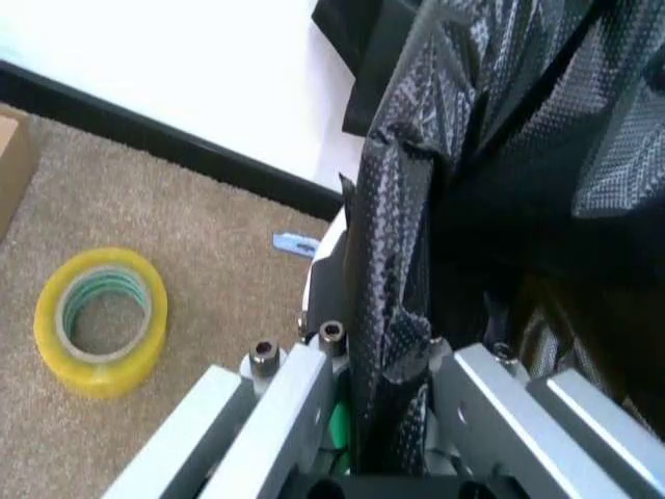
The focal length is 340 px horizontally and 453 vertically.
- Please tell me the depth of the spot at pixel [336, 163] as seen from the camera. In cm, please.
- 51.1cm.
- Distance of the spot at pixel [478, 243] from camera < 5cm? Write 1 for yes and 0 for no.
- 0
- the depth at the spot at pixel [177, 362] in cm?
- 40.6cm.
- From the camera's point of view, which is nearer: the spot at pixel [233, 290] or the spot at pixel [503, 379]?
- The spot at pixel [503, 379].
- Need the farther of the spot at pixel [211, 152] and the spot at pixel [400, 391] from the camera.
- The spot at pixel [211, 152].
